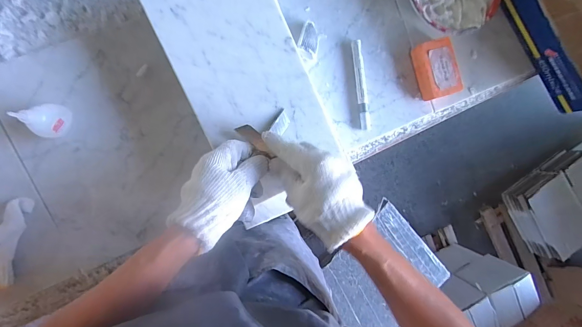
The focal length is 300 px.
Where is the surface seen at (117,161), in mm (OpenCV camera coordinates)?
(-250, -3, 432)

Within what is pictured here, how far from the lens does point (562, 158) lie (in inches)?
55.82

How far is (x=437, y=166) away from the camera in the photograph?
4.871 ft

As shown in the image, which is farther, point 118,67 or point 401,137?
point 401,137

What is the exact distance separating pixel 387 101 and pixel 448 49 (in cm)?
12.6

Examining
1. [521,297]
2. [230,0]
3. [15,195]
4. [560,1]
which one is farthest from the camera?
[521,297]

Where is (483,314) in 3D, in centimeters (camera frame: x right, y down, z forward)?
(61.8, 48.8, 96.5)

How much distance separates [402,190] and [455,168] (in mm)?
305

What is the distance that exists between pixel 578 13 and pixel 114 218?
2.495 feet

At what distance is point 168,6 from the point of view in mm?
355

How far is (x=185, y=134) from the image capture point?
17.75 inches

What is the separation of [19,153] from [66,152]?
59 millimetres

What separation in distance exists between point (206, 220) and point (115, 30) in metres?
0.34

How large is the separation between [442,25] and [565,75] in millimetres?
275

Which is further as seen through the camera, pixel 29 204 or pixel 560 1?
pixel 560 1

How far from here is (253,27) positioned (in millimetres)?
375

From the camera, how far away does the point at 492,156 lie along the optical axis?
4.955ft

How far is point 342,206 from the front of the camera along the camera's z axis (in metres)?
0.31

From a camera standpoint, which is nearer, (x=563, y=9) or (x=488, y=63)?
(x=563, y=9)

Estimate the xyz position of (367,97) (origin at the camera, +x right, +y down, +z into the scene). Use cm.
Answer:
(12.6, -10.8, 49.5)

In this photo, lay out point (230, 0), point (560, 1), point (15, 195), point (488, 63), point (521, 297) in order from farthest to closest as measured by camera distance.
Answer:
point (521, 297) → point (488, 63) → point (560, 1) → point (15, 195) → point (230, 0)

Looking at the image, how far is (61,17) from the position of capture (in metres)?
0.42

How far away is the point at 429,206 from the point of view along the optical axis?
4.725 ft
